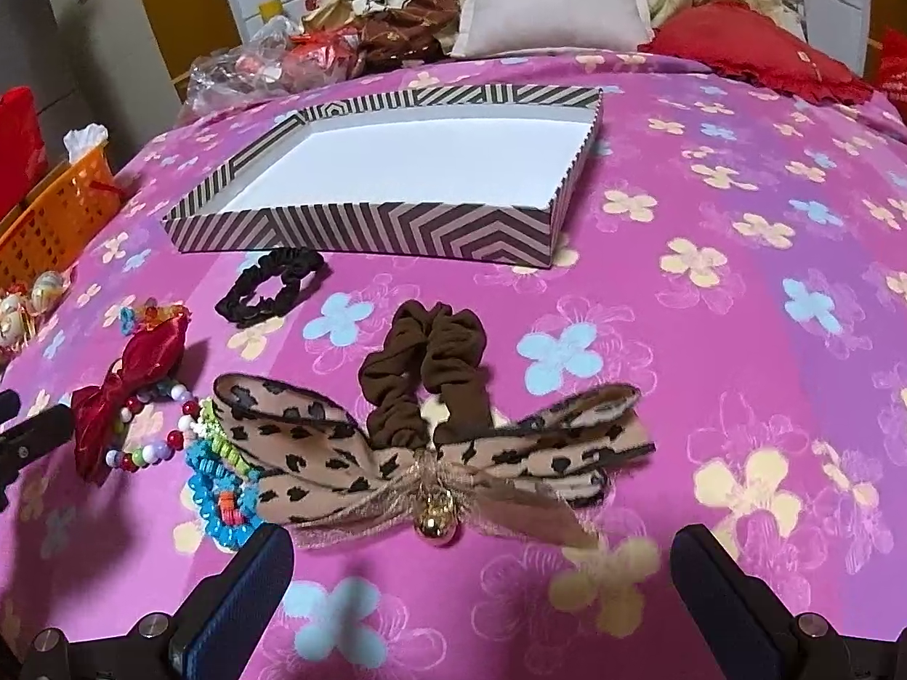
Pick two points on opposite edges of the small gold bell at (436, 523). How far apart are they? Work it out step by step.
Physical span ≈ 1.7 cm
Opposite edges: (427, 540), (453, 495)
Span in pixels = √((453 - 427)² + (540 - 495)²) = 52 px
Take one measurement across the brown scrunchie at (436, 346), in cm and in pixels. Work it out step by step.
Physical span ≈ 4.9 cm
Opposite edges: (358, 378), (481, 370)
Span in pixels = √((481 - 358)² + (378 - 370)²) = 123 px
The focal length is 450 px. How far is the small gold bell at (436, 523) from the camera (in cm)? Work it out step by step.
Distance from the camera = focal length · physical span / span in pixels = 450 · 1.7 / 52 = 14.7 cm
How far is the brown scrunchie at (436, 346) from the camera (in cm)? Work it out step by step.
Distance from the camera = focal length · physical span / span in pixels = 450 · 4.9 / 123 = 17.9 cm
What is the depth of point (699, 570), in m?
0.089
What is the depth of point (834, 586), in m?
0.111
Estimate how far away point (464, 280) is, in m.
0.228
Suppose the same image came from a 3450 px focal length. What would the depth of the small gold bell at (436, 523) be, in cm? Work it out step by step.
Distance from the camera = focal length · physical span / span in pixels = 3450 · 1.7 / 52 = 112.8 cm
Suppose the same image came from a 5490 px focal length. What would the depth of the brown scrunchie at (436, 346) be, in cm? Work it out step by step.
Distance from the camera = focal length · physical span / span in pixels = 5490 · 4.9 / 123 = 218.7 cm
